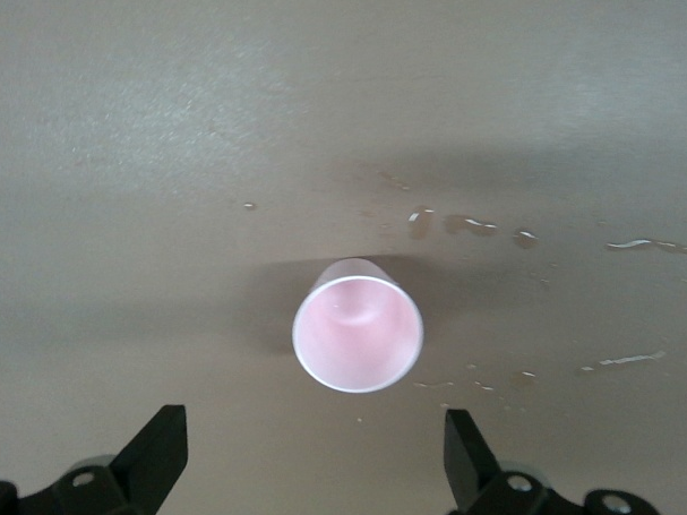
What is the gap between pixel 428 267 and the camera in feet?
1.117

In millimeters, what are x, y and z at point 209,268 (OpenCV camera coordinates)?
(-102, 9, 336)

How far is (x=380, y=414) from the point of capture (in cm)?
37.3

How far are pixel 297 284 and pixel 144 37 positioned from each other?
20.0 cm

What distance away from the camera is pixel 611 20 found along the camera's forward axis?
29.9 cm

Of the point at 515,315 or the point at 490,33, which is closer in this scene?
the point at 490,33

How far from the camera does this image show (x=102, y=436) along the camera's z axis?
371mm

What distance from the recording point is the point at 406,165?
320 millimetres

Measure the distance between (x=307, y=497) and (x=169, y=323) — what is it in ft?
0.662

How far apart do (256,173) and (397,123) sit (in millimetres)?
107

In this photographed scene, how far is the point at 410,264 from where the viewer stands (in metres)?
0.339

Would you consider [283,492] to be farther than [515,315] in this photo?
Yes

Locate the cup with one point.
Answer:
(359, 335)

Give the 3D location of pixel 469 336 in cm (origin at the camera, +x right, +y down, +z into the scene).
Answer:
(10.3, 6.5, 35.6)

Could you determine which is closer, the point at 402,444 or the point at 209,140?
the point at 209,140

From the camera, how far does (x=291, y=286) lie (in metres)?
0.342

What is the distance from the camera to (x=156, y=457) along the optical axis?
4.94 inches

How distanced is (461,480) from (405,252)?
22.1 centimetres
